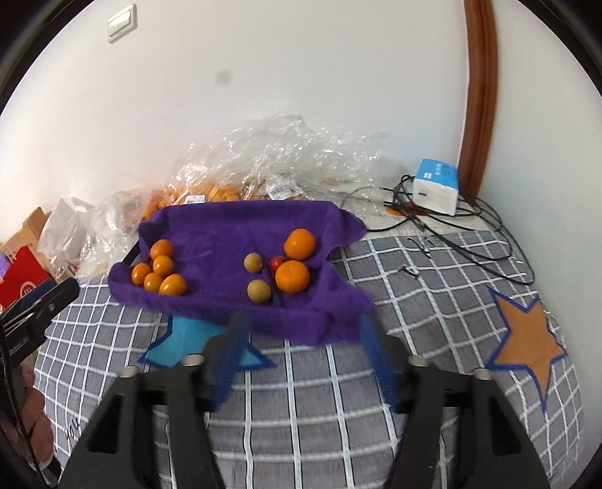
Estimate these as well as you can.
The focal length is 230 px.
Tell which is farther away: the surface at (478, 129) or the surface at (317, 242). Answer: surface at (478, 129)
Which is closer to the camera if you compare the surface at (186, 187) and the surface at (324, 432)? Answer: surface at (324, 432)
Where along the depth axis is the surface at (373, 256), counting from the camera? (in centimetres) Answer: 31.2
